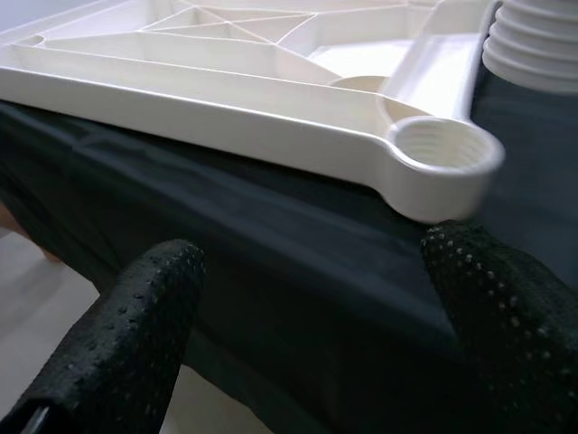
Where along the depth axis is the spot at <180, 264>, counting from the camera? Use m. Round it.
~0.08 m
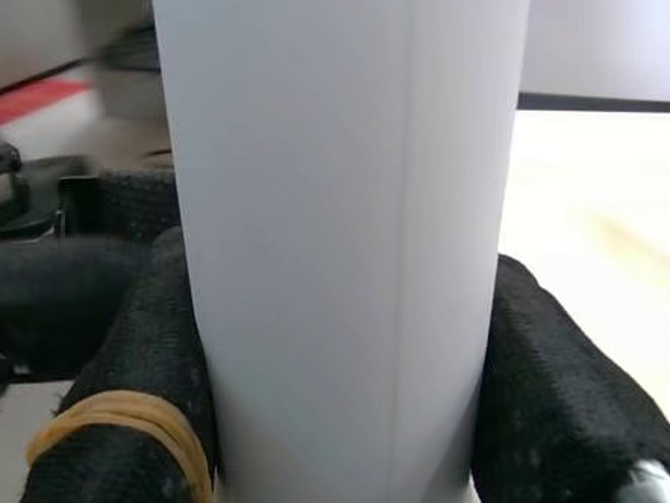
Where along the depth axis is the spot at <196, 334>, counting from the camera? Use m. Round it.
~0.07 m
